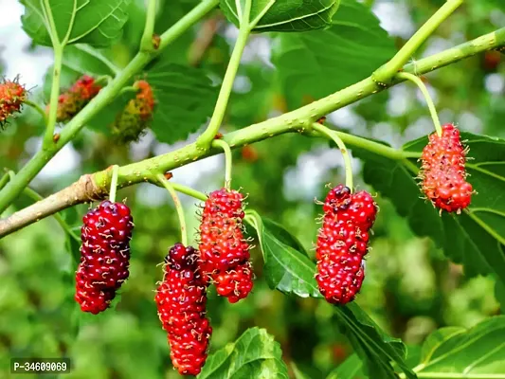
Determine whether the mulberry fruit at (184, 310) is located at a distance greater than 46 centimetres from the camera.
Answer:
no
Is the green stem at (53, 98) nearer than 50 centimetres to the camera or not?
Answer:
yes
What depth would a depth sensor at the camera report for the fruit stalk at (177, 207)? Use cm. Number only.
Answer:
24.5
